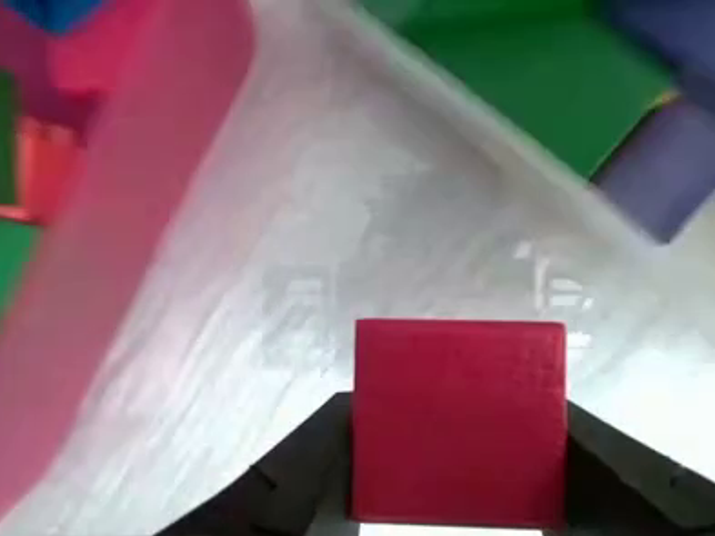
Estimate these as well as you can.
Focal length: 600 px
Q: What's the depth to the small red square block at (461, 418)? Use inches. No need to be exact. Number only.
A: 3
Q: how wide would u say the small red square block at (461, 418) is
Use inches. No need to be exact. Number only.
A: 1
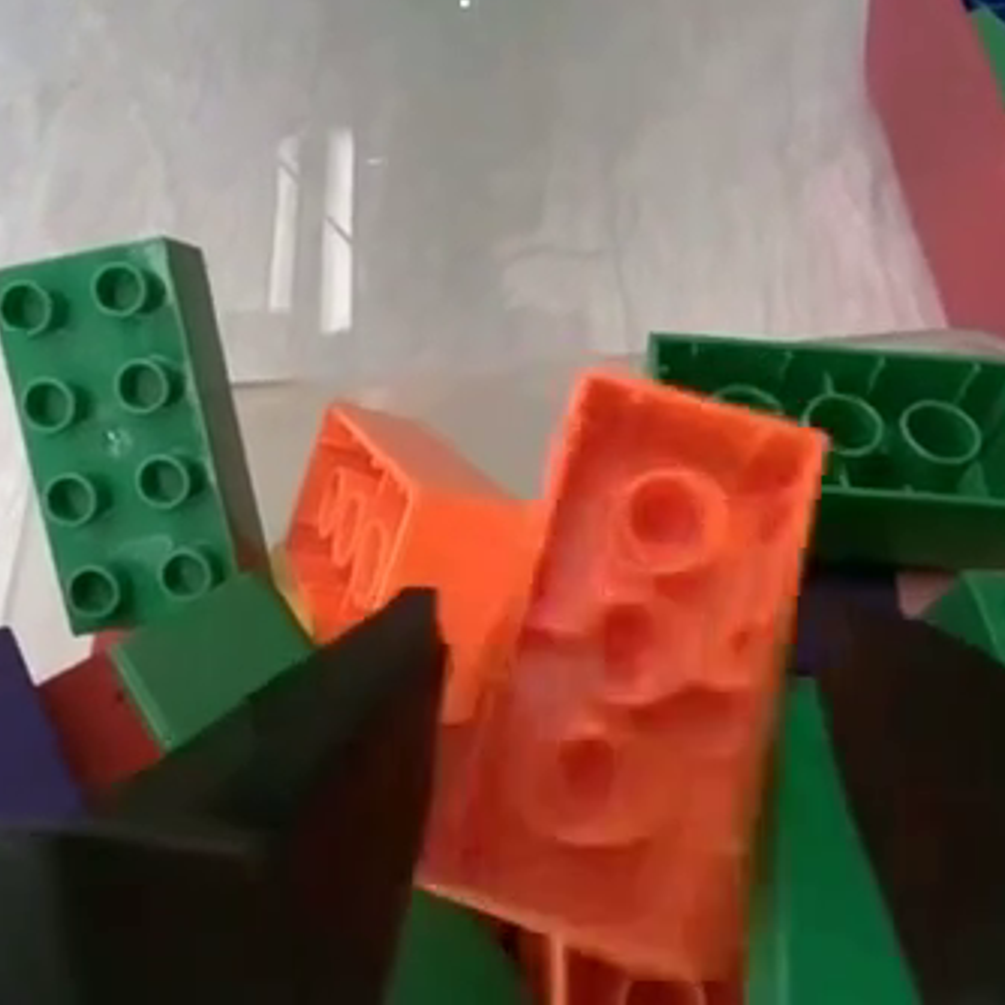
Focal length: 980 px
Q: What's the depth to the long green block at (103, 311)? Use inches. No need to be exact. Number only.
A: 6
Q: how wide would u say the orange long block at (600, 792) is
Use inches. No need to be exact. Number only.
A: 1
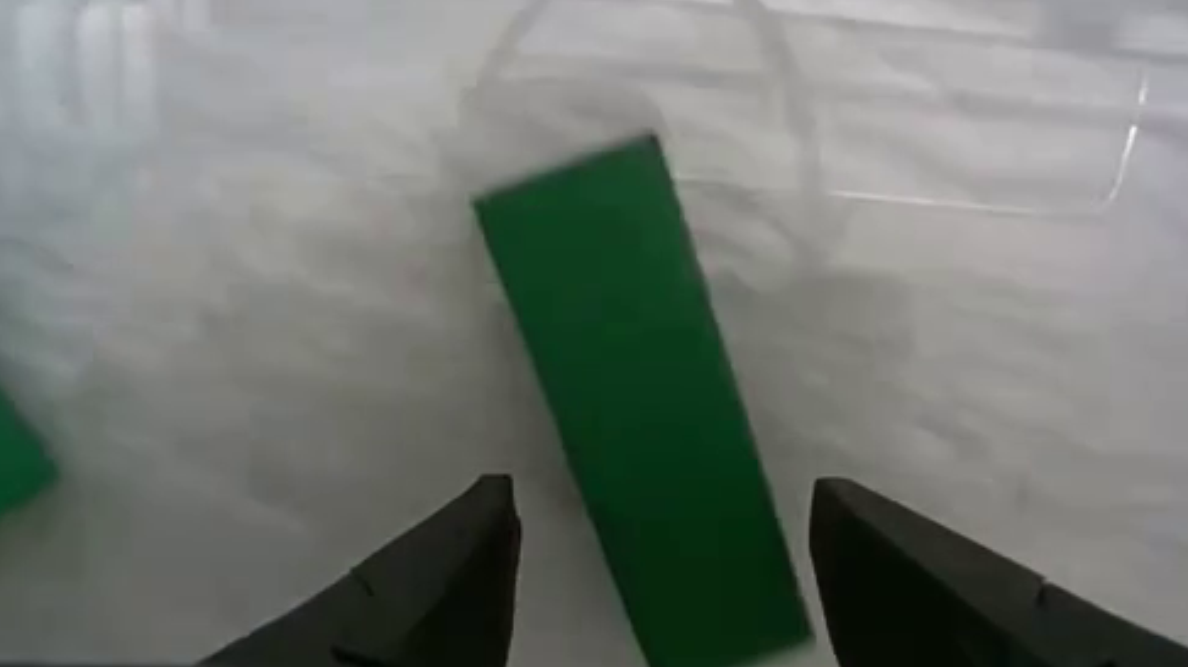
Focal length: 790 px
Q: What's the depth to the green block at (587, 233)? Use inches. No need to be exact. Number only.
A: 4
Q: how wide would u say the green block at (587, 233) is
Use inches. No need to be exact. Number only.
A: 1
